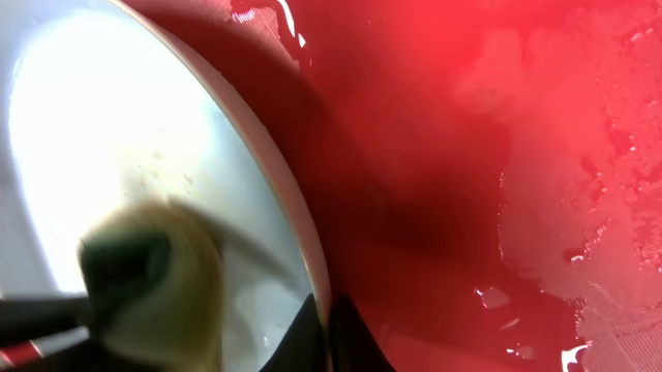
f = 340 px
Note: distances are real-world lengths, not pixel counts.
pixel <329, 261>–pixel <391, 218> distance	24 mm.
spatial distance pixel <494, 188> to pixel <320, 299>	49 mm.
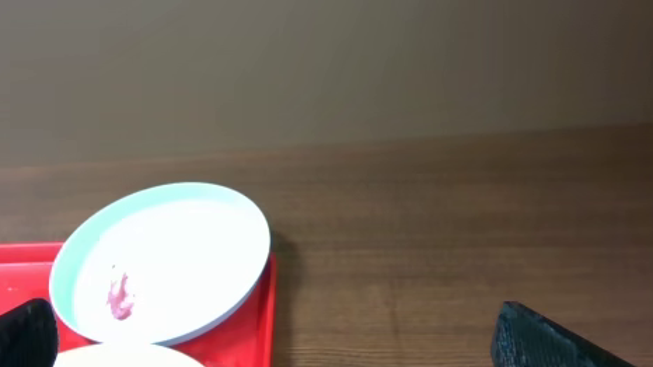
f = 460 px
pixel <642, 215>–pixel <407, 18> distance	314 mm.
spatial distance pixel <603, 170> to pixel <617, 348>	272 mm.
